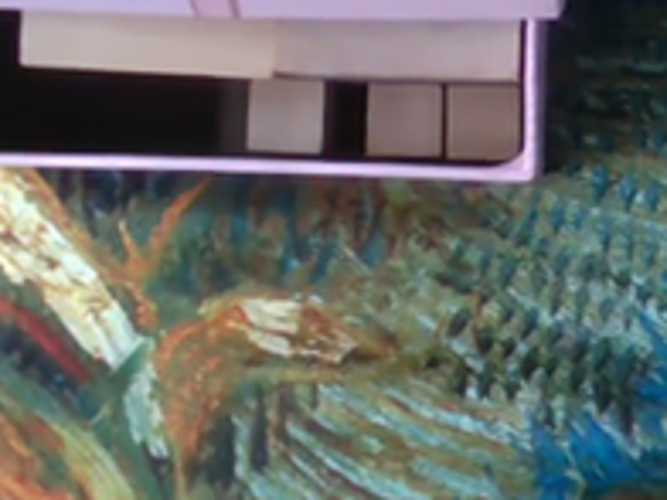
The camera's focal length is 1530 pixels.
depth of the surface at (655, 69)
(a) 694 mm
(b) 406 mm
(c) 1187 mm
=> (b)
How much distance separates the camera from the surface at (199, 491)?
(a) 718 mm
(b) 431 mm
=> (b)
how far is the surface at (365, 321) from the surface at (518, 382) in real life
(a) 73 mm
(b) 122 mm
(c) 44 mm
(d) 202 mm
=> (c)
